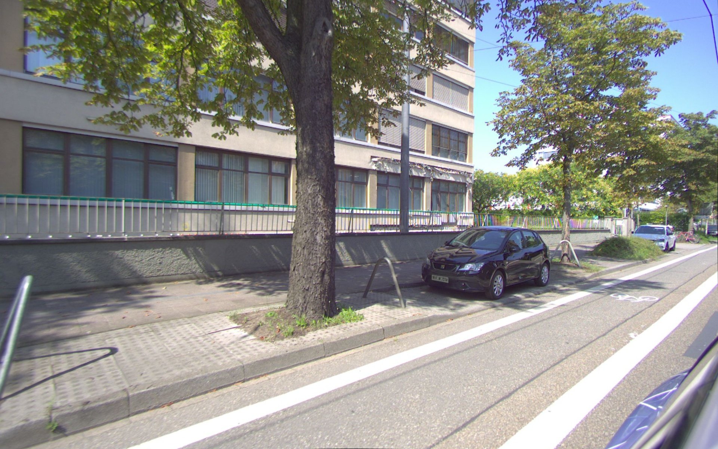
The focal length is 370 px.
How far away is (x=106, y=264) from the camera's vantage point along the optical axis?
23.3ft

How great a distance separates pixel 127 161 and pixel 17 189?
3.68 meters

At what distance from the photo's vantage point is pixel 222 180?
18.3 metres

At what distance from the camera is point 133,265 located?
741cm

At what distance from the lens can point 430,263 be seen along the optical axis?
26.5 feet

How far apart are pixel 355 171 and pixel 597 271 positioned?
1547cm

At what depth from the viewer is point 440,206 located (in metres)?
29.4

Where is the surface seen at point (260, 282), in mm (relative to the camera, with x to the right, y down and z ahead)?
(-2067, 1319, 8220)

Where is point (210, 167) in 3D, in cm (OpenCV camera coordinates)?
(-682, -244, 1765)

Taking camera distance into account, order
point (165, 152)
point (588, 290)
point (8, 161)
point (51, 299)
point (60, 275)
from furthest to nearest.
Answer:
1. point (165, 152)
2. point (8, 161)
3. point (588, 290)
4. point (60, 275)
5. point (51, 299)

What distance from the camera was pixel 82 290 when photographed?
686 centimetres

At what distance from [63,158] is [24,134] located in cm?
131

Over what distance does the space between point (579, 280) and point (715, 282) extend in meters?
2.98

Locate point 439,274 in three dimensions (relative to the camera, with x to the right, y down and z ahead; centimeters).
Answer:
(173, 105, 747)

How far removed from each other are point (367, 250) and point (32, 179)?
494 inches

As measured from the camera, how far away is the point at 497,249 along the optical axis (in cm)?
782

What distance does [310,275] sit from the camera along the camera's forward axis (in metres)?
9.15

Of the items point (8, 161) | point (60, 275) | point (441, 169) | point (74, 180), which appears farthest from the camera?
point (441, 169)

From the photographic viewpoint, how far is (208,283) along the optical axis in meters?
7.75

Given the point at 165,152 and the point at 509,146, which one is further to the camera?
the point at 165,152

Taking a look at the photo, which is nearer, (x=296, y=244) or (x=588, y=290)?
(x=296, y=244)

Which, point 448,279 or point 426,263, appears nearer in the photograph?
point 448,279

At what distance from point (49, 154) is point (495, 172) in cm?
4525
